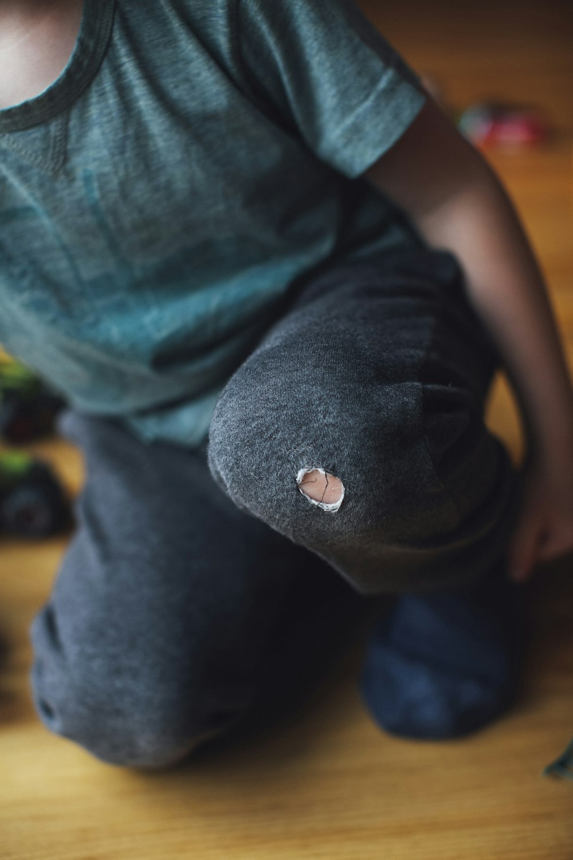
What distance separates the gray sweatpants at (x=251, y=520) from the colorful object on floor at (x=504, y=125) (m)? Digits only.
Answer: 0.619
